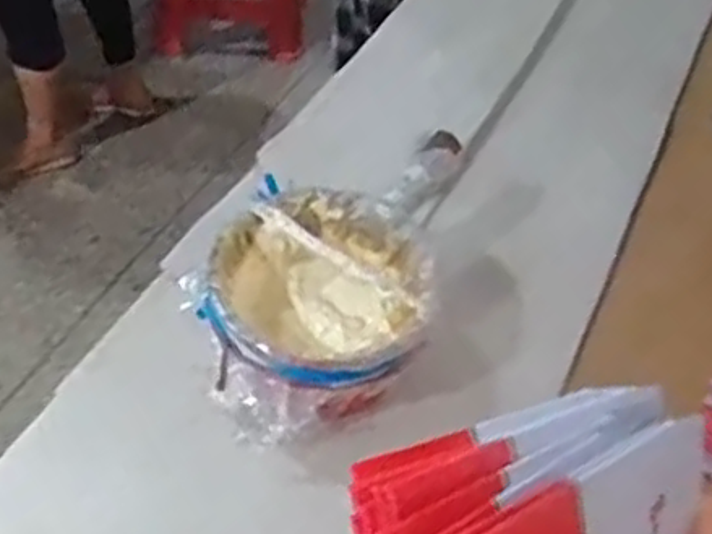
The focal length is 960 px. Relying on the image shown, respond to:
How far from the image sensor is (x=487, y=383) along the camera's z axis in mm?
860

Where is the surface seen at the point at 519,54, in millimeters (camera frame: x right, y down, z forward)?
(219, -284, 1298)

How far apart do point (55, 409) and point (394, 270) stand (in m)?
0.304

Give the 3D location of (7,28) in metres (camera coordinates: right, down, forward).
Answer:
(-0.650, -0.445, 1.773)

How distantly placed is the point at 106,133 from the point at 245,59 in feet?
1.631

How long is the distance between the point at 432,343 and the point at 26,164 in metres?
1.429

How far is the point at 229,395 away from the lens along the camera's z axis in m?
0.762

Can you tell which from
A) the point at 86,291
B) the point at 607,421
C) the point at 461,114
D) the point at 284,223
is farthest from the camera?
the point at 86,291

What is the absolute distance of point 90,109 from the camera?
2.061 meters

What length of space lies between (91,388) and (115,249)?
1211 mm

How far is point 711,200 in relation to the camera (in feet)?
3.873

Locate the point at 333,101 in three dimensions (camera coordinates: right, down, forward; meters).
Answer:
(-0.024, -0.176, 1.027)

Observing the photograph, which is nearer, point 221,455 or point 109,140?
point 221,455

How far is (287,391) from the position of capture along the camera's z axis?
2.421ft

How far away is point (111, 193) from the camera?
2.007 meters

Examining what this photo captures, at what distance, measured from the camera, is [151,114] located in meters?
2.133

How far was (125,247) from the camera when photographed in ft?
6.369

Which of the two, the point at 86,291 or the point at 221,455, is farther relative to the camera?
the point at 86,291

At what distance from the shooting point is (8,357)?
163.9cm

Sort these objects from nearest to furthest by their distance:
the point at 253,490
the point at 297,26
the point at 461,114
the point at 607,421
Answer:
the point at 607,421 → the point at 253,490 → the point at 461,114 → the point at 297,26

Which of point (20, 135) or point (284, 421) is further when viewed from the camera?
point (20, 135)

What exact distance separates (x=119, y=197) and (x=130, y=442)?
134.5cm

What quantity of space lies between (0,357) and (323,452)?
105.2cm
